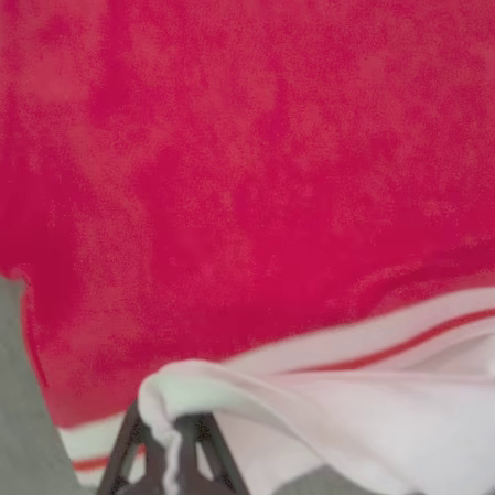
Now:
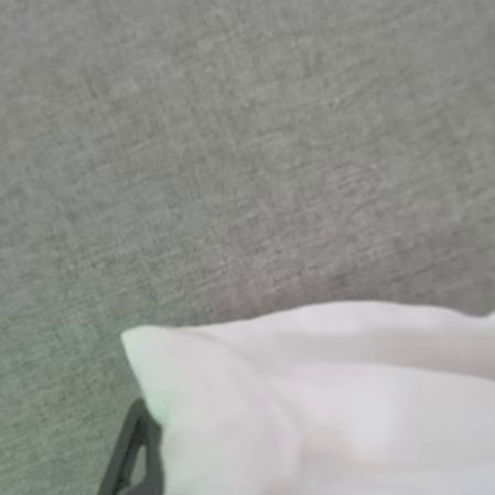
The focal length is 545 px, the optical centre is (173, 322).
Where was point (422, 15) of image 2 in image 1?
out of view
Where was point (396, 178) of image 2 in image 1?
out of view
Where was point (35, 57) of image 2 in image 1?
out of view
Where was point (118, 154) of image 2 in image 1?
out of view
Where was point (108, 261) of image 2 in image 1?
out of view
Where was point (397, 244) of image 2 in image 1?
out of view
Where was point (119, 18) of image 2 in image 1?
out of view
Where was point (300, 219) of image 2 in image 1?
out of view
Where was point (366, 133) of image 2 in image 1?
out of view
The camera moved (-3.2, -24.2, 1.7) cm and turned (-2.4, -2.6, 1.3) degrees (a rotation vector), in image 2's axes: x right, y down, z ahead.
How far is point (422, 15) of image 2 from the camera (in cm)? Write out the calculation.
Match in image 1: out of view, so can't triangulate
Estimated depth ≈ 13.8 cm
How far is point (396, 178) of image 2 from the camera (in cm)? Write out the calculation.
Match in image 1: out of view, so can't triangulate
Estimated depth ≈ 13.6 cm
